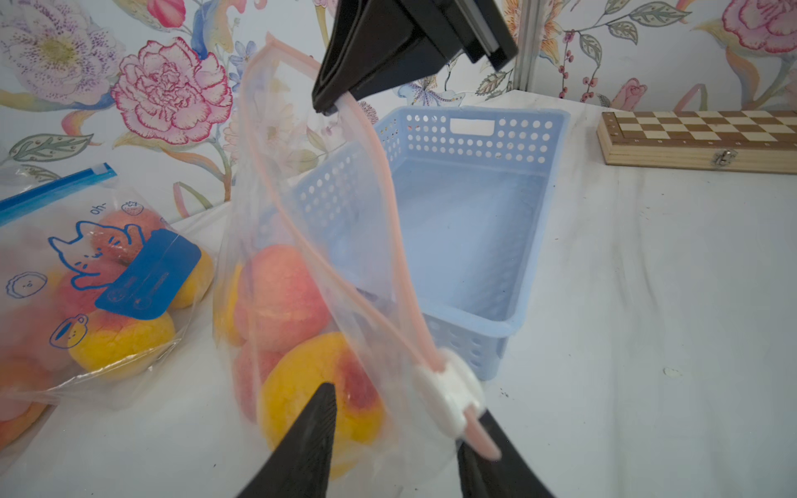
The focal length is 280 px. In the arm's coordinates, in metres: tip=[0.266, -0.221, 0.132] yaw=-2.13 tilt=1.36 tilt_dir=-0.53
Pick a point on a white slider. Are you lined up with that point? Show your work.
White slider: at (448, 396)
Spot straight below the gripper: (420, 494)
Error right in the image ~ 0.016 m
Error up in the image ~ -0.011 m (measured in the arm's xy plane; from this camera angle, the point appears above the landing spot)
Image right, in the arm's axes = (cos(yaw), sin(yaw)) = (cos(-2.13), sin(-2.13)) = (-0.531, -0.848)
Image up, in the arm's axes = (-sin(yaw), cos(yaw)) = (0.848, -0.531)
Move = error right * image right + error up * image up = 0.016 * (-0.531, -0.848) + (-0.011) * (0.848, -0.531) = (-0.018, -0.008) m
Goal = tip + move = (0.266, -0.221) + (-0.018, -0.008) = (0.248, -0.229) m
Length of the move = sqrt((-0.018)**2 + (-0.008)**2) = 0.01970 m
Lined up (within 0.02 m)? 0.01970 < 0.02, so yes
